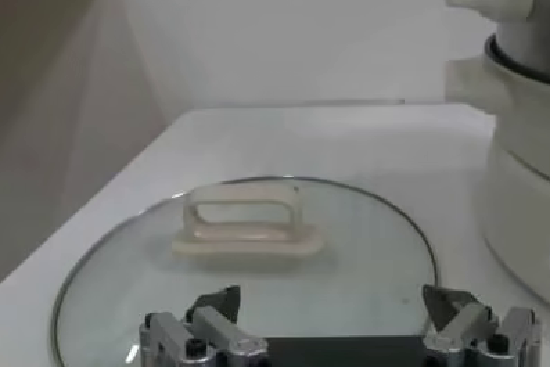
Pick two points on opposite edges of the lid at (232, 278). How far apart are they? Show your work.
Physical span ~ 28.6 cm
Edge pixels: (52, 323), (422, 233)
Apparent span = sqrt((422 - 52)**2 + (323 - 233)**2) = 381 px
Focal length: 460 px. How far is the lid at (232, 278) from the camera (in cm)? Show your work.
Depth = focal length * physical span / apparent span = 460 * 28.6 / 381 = 34.5 cm
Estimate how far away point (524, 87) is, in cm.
26.0
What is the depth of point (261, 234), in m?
0.335
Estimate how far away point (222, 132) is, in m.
0.612
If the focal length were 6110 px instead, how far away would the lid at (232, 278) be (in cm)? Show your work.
Depth = focal length * physical span / apparent span = 6110 * 28.6 / 381 = 458.7 cm
